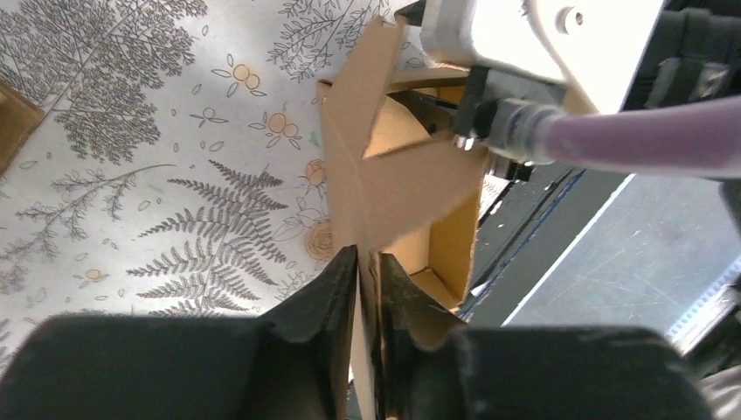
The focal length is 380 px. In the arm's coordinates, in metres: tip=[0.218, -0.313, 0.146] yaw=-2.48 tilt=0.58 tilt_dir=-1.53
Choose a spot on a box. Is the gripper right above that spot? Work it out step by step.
Box: pixel (405, 181)
Spot straight below the gripper: (299, 169)
Offset right in the picture ≈ 0.007 m
Offset up in the picture ≈ 0.038 m, ignoring height (the point only appears below the landing spot because of the viewpoint)
Picture right, in the arm's axes = (cos(yaw), sin(yaw)) = (cos(-2.48), sin(-2.48)) = (-0.789, -0.614)
Picture up, in the arm's axes = (-sin(yaw), cos(yaw)) = (0.614, -0.789)
Move = offset right × picture right + offset up × picture up = 0.007 × (-0.789, -0.614) + 0.038 × (0.614, -0.789) = (0.018, -0.034) m
Goal = tip + move = (0.218, -0.313) + (0.018, -0.034) = (0.236, -0.347) m
Length of the move = √(0.018² + (-0.034)²) = 0.038 m
Lined up (within 0.02 m)? 0.038 ≥ 0.02, so no
